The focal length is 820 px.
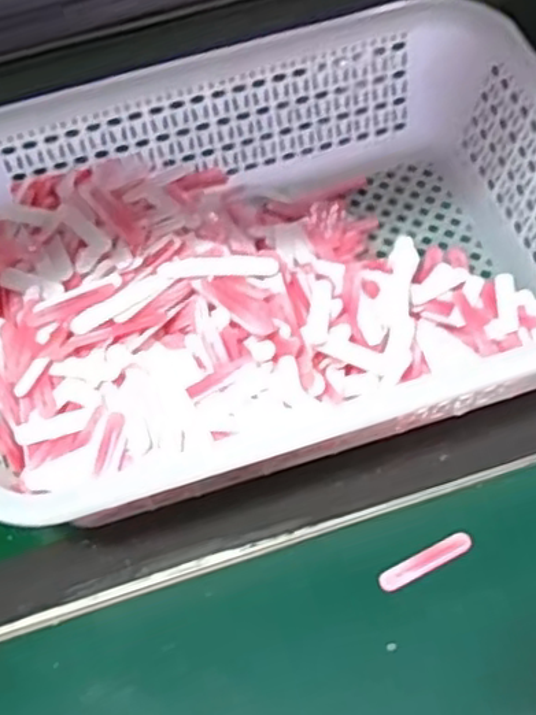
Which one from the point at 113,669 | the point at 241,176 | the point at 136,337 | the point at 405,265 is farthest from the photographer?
the point at 241,176

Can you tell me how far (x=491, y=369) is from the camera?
44.0cm

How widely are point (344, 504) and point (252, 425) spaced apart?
0.066 metres

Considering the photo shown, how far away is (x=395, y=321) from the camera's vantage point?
45.5 centimetres

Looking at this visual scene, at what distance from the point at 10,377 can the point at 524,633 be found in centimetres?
29.8

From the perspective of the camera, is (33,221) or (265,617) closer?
(265,617)

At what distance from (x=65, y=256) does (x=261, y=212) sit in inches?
5.21

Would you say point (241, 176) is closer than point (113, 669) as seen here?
No

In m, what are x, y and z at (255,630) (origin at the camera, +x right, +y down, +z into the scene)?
(-0.006, 0.136, 0.388)

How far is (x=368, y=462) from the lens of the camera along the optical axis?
0.434m

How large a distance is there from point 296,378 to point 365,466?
62 millimetres

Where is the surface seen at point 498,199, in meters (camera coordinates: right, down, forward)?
(0.143, -0.094, 0.530)

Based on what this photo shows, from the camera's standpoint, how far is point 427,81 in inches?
21.85

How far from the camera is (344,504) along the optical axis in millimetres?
423

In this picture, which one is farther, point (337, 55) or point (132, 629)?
point (337, 55)

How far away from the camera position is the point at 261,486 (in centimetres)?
42.9

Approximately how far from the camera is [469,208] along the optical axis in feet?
1.790

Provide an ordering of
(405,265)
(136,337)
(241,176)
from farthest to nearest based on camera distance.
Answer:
(241,176) > (405,265) > (136,337)

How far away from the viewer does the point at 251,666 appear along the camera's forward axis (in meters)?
0.379

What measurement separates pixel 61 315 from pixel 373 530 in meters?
0.201

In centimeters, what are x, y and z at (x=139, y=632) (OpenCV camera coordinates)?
(-6.4, 13.6, 38.8)

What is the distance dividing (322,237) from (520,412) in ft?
0.540

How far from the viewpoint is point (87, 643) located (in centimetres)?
38.7
